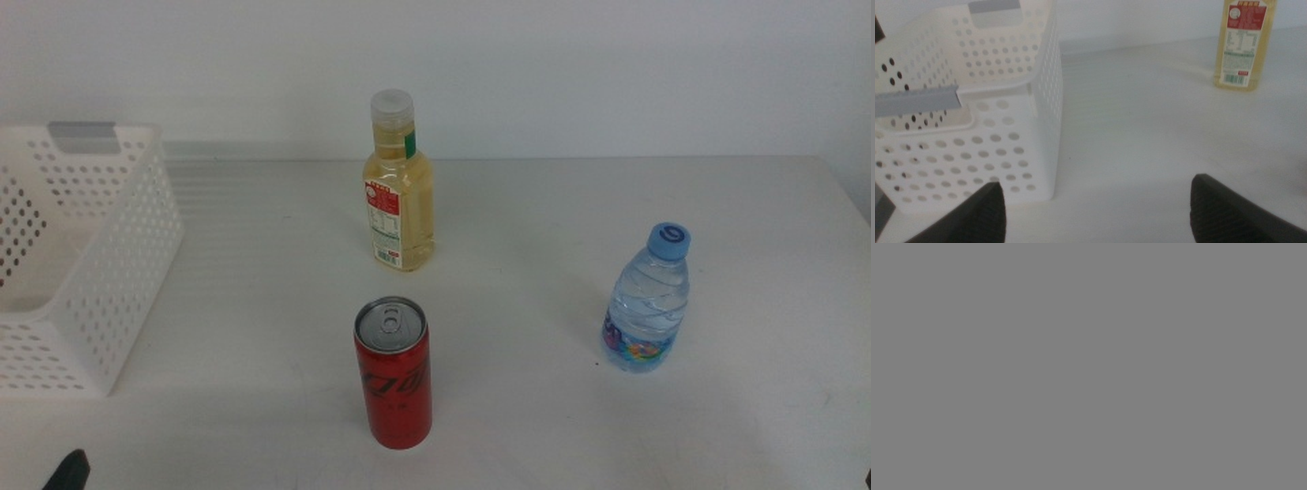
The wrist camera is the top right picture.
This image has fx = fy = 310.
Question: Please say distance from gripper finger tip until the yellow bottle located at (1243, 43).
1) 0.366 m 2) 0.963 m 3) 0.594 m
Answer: 1

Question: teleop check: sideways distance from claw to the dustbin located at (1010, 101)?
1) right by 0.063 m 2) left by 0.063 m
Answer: 2

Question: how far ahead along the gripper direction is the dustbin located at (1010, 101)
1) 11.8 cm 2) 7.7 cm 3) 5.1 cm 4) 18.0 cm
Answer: 1

